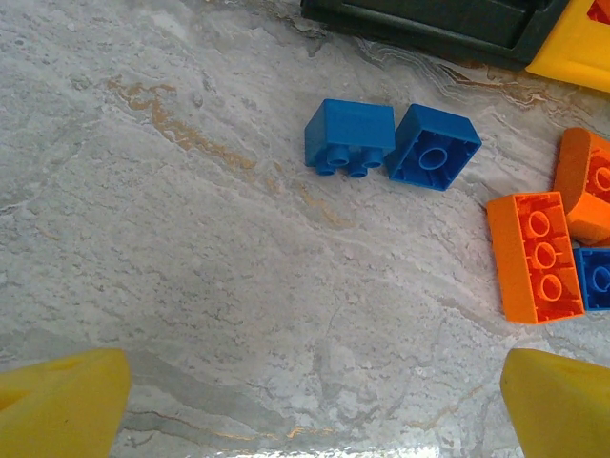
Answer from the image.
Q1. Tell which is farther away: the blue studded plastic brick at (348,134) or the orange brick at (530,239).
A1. orange brick

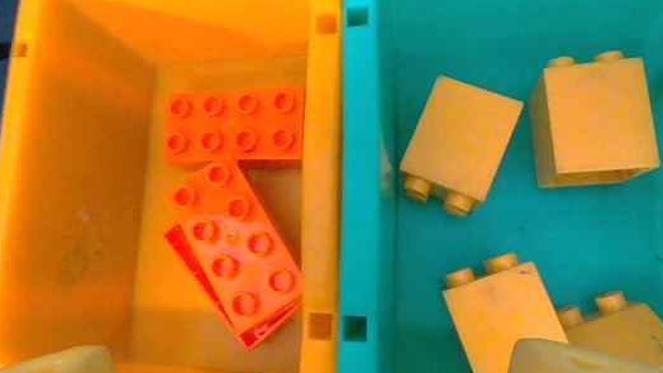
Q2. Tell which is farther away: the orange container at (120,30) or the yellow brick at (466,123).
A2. orange container

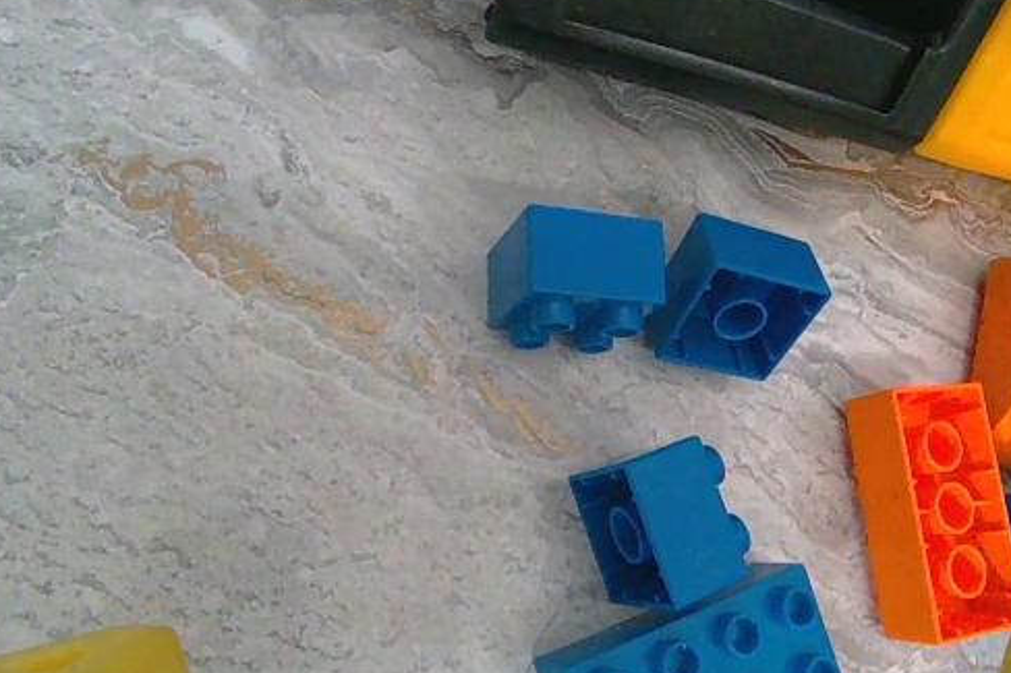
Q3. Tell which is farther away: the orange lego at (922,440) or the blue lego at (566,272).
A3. orange lego

